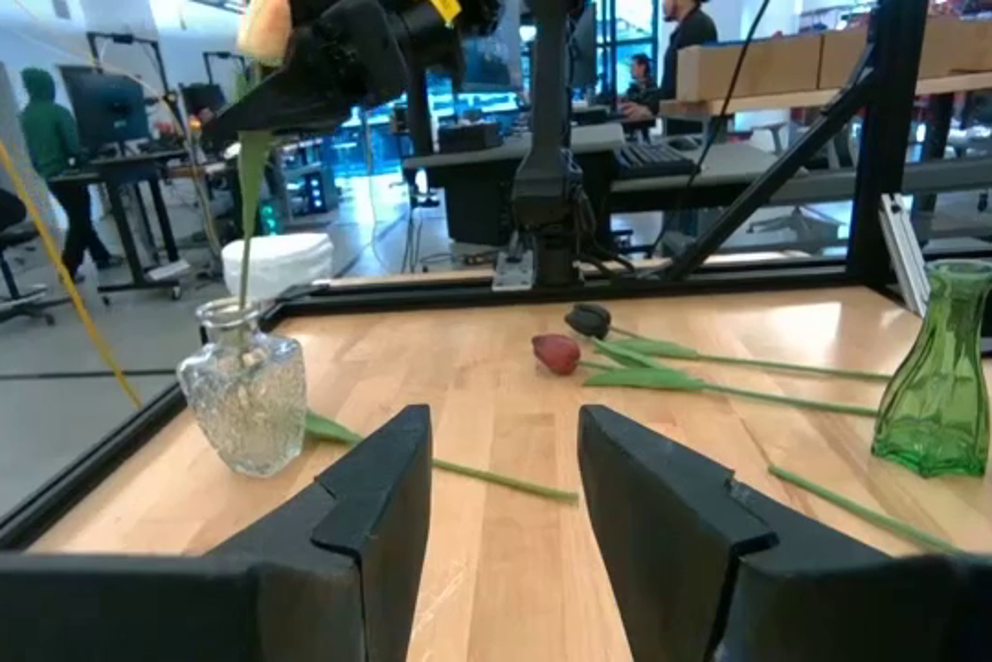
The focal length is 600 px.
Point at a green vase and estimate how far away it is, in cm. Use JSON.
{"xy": [935, 407], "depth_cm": 36.7}
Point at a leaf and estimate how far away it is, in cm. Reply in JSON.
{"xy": [645, 377], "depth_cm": 52.4}
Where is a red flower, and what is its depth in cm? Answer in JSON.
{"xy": [555, 348], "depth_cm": 55.4}
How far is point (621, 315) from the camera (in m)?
0.70
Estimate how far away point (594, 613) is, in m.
0.30
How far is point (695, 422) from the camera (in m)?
0.46
